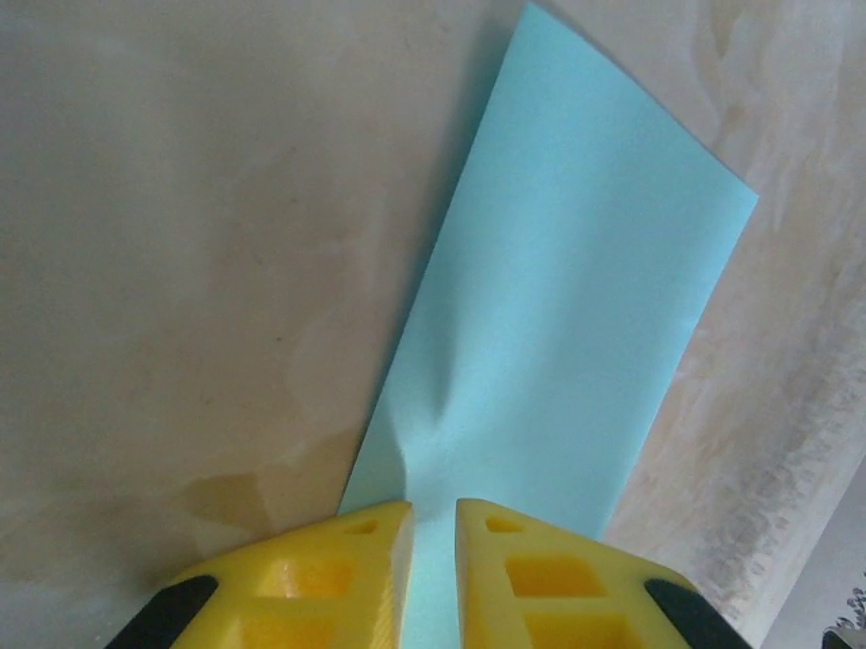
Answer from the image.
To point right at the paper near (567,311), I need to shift 0.026 m right and 0.031 m up.
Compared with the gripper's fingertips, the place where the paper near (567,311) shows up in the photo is higher.
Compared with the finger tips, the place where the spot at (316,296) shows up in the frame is higher.
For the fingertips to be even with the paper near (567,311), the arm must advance 0.022 m.
